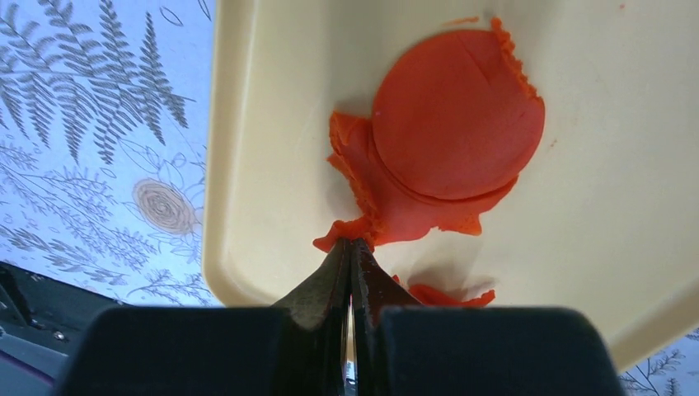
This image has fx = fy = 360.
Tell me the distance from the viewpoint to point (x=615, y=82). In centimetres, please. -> The depth is 11.7 cm.
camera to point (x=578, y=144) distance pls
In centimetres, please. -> It's roughly 13.1 cm from the lens.
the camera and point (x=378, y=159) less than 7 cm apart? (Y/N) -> N
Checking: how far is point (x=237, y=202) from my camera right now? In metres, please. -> 0.188 m from the camera.
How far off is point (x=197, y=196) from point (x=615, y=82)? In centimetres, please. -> Estimated: 19.3 cm.
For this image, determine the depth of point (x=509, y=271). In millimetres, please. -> Approximately 170 mm.
